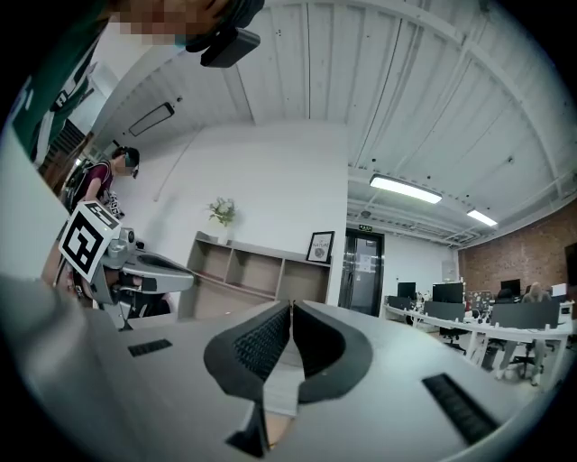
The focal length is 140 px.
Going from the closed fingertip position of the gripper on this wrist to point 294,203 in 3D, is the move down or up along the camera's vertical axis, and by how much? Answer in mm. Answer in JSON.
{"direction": "up", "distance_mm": 252}

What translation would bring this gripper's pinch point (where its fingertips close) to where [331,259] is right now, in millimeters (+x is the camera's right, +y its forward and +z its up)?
(224, 633, -112)

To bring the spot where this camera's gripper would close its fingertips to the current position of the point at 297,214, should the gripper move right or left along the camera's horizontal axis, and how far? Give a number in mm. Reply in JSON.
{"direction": "right", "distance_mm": 45}

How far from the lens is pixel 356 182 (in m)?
2.271

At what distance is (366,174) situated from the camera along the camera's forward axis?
6.382ft

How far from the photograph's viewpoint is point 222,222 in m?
0.867

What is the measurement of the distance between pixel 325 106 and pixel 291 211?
4.431 feet

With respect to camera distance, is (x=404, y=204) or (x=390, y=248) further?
(x=390, y=248)

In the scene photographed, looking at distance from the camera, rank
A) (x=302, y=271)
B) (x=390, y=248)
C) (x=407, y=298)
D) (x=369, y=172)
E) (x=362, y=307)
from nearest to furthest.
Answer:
1. (x=302, y=271)
2. (x=369, y=172)
3. (x=407, y=298)
4. (x=362, y=307)
5. (x=390, y=248)

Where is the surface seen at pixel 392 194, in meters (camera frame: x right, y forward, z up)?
(1.980, 2.291, 0.707)

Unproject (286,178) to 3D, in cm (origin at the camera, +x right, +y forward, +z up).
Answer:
(-5.4, 108.5, 43.2)

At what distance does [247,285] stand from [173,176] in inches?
62.37

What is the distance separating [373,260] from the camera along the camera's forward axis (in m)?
3.462

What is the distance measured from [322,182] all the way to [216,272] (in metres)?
1.056

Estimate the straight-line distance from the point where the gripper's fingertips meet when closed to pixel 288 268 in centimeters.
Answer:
76.6

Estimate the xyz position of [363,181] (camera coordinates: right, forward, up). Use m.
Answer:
(1.123, 1.937, 0.764)

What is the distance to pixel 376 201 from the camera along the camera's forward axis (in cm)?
253.2

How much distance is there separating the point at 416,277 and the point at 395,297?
4.641 ft

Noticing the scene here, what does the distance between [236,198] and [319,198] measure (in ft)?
2.195

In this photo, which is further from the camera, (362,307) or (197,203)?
(362,307)

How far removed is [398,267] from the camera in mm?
3291

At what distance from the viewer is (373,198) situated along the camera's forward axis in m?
2.312

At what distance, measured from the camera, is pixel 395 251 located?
3.442 meters

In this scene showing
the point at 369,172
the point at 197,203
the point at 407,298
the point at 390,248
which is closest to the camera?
the point at 197,203

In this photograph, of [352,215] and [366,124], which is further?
[352,215]

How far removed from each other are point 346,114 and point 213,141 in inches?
65.31

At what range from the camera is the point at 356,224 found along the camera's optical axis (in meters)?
3.246
